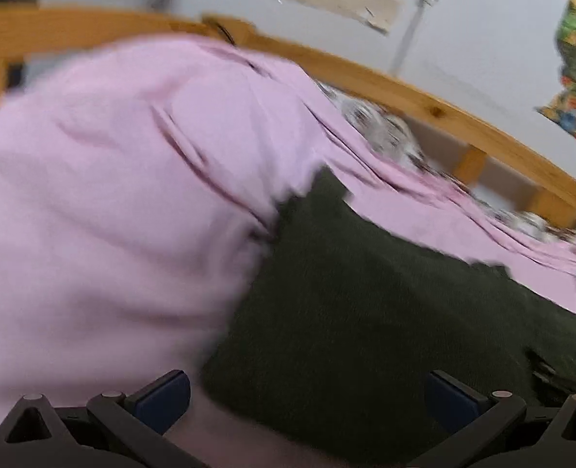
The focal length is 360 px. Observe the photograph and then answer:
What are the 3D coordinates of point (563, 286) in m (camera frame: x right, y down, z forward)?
(0.445, 0.068, 0.468)

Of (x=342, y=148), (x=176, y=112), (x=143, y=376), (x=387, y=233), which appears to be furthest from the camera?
(x=342, y=148)

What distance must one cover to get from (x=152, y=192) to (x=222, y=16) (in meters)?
0.57

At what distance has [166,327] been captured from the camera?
17.1 centimetres

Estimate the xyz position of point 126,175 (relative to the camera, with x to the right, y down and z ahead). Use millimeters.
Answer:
(-103, -40, 218)

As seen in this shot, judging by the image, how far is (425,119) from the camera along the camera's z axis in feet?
2.14

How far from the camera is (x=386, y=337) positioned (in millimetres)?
265

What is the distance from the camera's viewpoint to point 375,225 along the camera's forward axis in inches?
15.52

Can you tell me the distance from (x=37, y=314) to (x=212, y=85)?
0.30 metres

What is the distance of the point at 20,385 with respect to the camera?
0.10 metres

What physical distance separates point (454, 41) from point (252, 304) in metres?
0.71

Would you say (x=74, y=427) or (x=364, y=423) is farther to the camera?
(x=364, y=423)

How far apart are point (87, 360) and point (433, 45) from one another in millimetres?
787

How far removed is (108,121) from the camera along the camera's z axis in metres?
0.24

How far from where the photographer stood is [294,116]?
0.43 meters

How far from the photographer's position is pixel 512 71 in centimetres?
62.5

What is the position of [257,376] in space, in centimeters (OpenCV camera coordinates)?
(-1.8, 8.0, 19.6)

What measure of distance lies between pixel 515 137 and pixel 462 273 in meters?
0.52

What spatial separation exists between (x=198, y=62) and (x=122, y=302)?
0.32m

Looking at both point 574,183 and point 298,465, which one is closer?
point 298,465

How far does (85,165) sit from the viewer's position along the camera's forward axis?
0.653 ft

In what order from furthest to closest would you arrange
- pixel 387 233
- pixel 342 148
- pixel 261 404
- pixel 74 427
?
pixel 342 148, pixel 387 233, pixel 261 404, pixel 74 427

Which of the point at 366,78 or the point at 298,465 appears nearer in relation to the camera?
the point at 298,465
